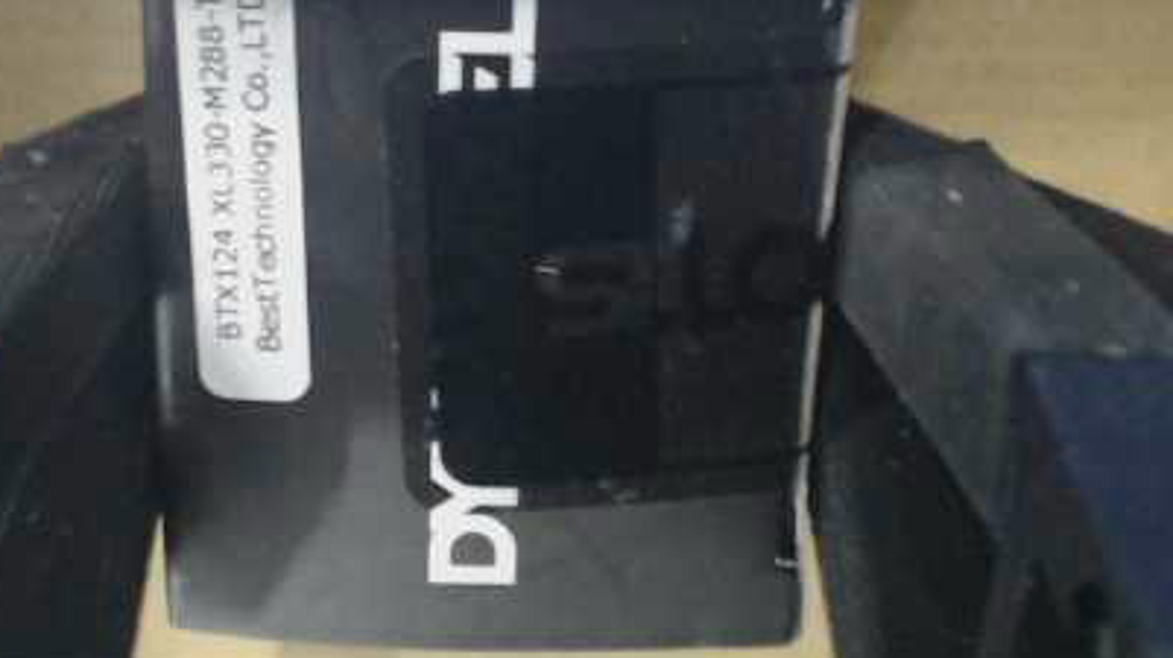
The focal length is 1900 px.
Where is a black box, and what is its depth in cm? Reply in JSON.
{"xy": [492, 185], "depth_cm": 12.5}
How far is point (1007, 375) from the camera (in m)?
0.100
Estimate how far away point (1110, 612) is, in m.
0.080
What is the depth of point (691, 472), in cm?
13.3
